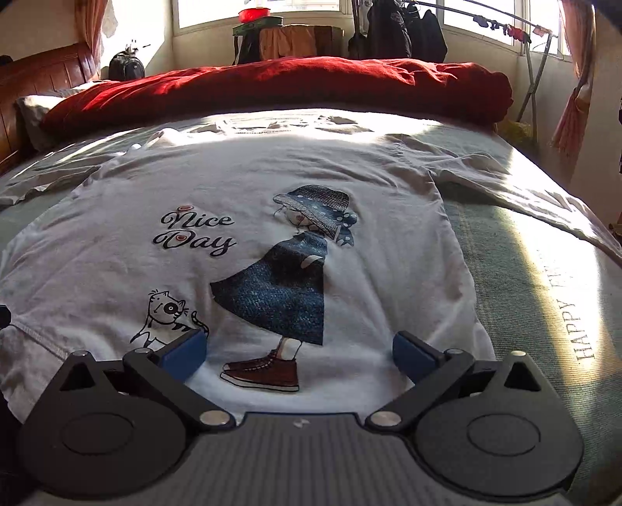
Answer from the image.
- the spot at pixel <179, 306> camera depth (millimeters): 158
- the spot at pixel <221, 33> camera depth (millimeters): 1850
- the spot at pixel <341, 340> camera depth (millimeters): 143
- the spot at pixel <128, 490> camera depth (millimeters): 32
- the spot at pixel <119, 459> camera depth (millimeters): 38
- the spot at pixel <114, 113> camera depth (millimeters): 728
